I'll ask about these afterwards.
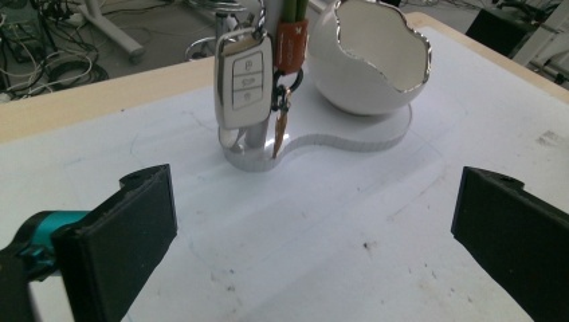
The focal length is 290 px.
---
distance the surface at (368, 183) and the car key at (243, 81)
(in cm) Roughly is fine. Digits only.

16

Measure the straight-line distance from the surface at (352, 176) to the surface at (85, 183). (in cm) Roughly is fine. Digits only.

24

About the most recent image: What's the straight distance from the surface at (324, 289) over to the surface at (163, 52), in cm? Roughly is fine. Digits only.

154

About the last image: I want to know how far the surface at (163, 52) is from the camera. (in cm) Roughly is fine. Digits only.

146

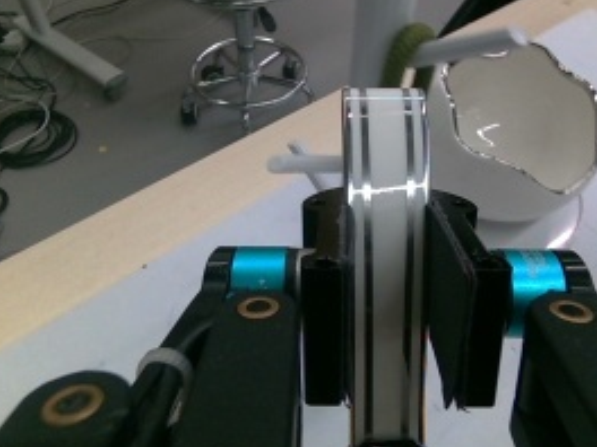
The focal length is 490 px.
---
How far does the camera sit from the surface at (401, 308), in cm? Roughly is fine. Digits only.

9

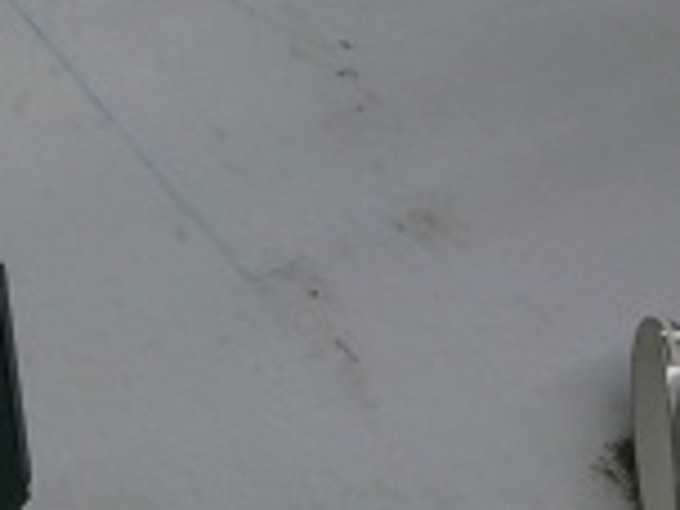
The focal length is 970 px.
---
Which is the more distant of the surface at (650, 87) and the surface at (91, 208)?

surface at (650, 87)

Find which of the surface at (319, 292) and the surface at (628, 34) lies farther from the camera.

surface at (628, 34)

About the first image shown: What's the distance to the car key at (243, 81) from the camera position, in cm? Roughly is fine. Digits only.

19

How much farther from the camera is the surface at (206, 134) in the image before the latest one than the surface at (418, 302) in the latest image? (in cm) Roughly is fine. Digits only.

117

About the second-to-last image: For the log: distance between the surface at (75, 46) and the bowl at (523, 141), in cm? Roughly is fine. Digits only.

150

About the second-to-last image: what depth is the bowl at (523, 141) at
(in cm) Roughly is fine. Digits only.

37

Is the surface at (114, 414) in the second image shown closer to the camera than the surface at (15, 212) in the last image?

yes

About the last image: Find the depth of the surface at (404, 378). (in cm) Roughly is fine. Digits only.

19

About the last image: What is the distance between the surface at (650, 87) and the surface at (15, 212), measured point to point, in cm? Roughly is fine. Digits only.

17

